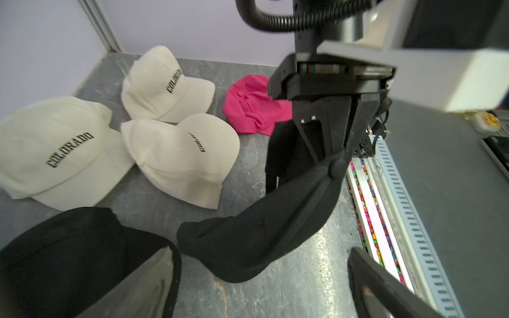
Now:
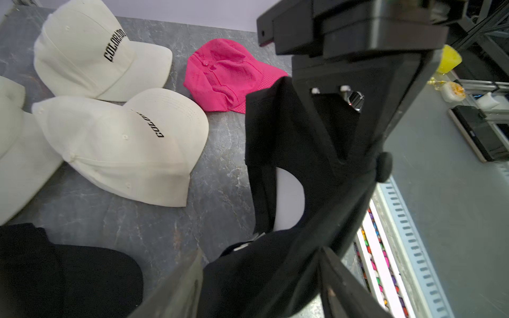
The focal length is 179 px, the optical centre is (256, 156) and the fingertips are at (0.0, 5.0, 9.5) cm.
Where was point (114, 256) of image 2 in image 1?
[162, 241]
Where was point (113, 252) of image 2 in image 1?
[161, 238]
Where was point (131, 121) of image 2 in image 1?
[184, 138]
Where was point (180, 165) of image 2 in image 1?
[216, 175]
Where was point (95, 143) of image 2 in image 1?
[158, 153]
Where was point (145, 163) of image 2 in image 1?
[191, 171]
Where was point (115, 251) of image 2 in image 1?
[162, 237]
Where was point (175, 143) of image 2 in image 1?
[213, 157]
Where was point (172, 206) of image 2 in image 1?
[206, 208]
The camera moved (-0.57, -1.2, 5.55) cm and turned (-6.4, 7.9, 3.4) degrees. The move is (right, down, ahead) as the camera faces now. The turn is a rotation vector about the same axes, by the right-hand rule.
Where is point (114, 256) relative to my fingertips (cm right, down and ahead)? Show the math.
Same point in image 1: (162, 241)
Lens distortion: small
Without the rotation = (162, 241) rotated by (6.4, -7.9, -3.4) degrees = (139, 230)
Parallax in y = 230 - 256 = -26 px
Pixels from centre = 230 - 156 = 74 px
Depth = (focal length * move down - pixels from centre * move ahead) / parallax = (179 * (-1.2) - 74 * 5.55) / (-26) = (-214.8 - 410.7) / (-26) = -625.5 / (-26) = 24.1 cm
Right of the camera ~ -19.2 cm
Down from the camera ~ 12.7 cm
From the fingertips = (right, down, depth) - fingertips = (-19.2, 12.7, 24.1) - (0.0, 5.0, 9.5) = (-19.2, 7.7, 14.6) cm
Would closing now pinch that exact spot? no
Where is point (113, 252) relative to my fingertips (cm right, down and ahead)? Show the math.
Same point in image 1: (161, 238)
Lens distortion: small
Without the rotation = (161, 238) rotated by (6.4, -7.9, -3.4) degrees = (137, 227)
Parallax in y = 227 - 252 = -25 px
Pixels from centre = 227 - 156 = 71 px
Depth = (focal length * move down - pixels from centre * move ahead) / parallax = (179 * (-1.2) - 71 * 5.55) / (-25) = (-214.8 - 394.05) / (-25) = -608.85 / (-25) = 24.4 cm
Right of the camera ~ -19.5 cm
Down from the camera ~ 12.2 cm
From the fingertips = (right, down, depth) - fingertips = (-19.5, 12.2, 24.4) - (0.0, 5.0, 9.5) = (-19.5, 7.2, 14.9) cm
Would closing now pinch that exact spot? no
